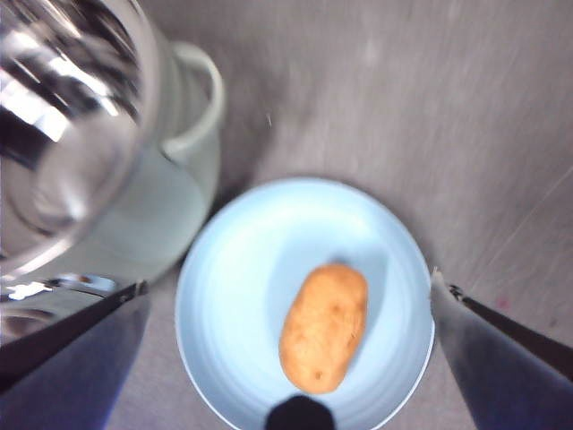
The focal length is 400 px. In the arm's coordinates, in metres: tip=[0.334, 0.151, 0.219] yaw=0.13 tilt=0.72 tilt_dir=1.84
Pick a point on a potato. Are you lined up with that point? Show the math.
Potato: at (325, 322)
Spot straight below the gripper: (318, 326)
Gap right in the image ≈ 0.004 m
Gap up in the image ≈ 0.002 m
Image right, in the arm's axes = (cos(yaw), sin(yaw)) = (cos(0.13), sin(0.13)) = (0.992, 0.130)
Image up, in the arm's axes = (-sin(yaw), cos(yaw)) = (-0.130, 0.992)
Move = gap right * image right + gap up * image up = 0.004 * (0.992, 0.130) + 0.002 * (-0.130, 0.992) = (0.004, 0.003) m
Target = tip + move = (0.334, 0.151) + (0.004, 0.003) = (0.338, 0.154) m
Distance to move = sqrt(0.004^2 + 0.003^2) = 0.005 m
Lined up (within 0.02 m)? 0.005 < 0.02, so yes
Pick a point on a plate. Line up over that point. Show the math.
Plate: at (249, 262)
Spot straight below the gripper: (318, 326)
Gap right in the image ≈ -0.062 m
Gap up in the image ≈ 0.057 m
Image right, in the arm's axes = (cos(yaw), sin(yaw)) = (cos(0.13), sin(0.13)) = (0.992, 0.130)
Image up, in the arm's axes = (-sin(yaw), cos(yaw)) = (-0.130, 0.992)
Move = gap right * image right + gap up * image up = -0.062 * (0.992, 0.130) + 0.057 * (-0.130, 0.992) = (-0.069, 0.048) m
Target = tip + move = (0.334, 0.151) + (-0.069, 0.048) = (0.265, 0.199) m
Distance to move = sqrt((-0.069)^2 + 0.048^2) = 0.084 m
Lined up to begin with (within 0.02 m)? 0.084 >= 0.02, so no
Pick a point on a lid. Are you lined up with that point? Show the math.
Lid: at (78, 60)
Spot straight below the gripper: (318, 326)
Gap right in the image ≈ -0.196 m
Gap up in the image ≈ 0.213 m
Image right, in the arm's axes = (cos(yaw), sin(yaw)) = (cos(0.13), sin(0.13)) = (0.992, 0.130)
Image up, in the arm's axes = (-sin(yaw), cos(yaw)) = (-0.130, 0.992)
Move = gap right * image right + gap up * image up = -0.196 * (0.992, 0.130) + 0.213 * (-0.130, 0.992) = (-0.222, 0.186) m
Target = tip + move = (0.334, 0.151) + (-0.222, 0.186) = (0.112, 0.337) m
Distance to move = sqrt((-0.222)^2 + 0.186^2) = 0.290 m
Lined up (within 0.02 m)? 0.290 >= 0.02, so no
